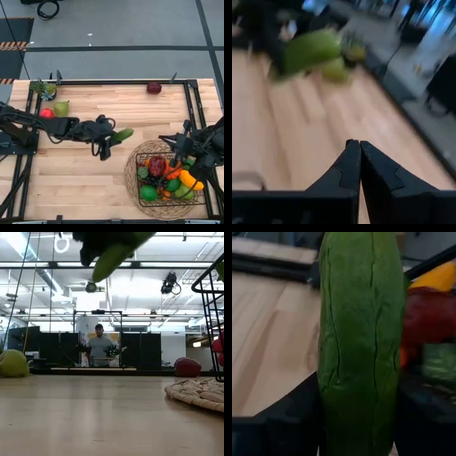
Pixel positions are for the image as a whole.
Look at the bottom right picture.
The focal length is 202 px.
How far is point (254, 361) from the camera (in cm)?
37.1
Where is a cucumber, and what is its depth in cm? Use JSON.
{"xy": [358, 337], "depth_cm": 7.3}
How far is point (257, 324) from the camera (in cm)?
42.8
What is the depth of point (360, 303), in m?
0.072
